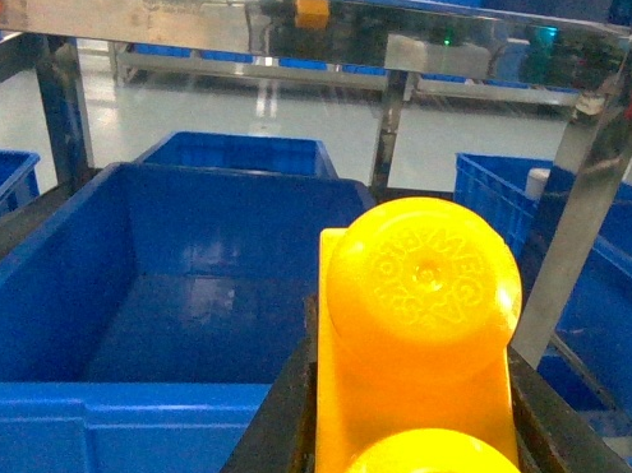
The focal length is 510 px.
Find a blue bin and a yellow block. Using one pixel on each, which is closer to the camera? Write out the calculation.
Blue bin: at (107, 365), depth ≈ 57.4 cm
Yellow block: at (420, 282), depth ≈ 6.7 cm
Comparison: 6.7 < 57.4
Closer: yellow block
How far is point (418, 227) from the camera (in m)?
0.070
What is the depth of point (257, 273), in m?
0.784
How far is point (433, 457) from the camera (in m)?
0.063
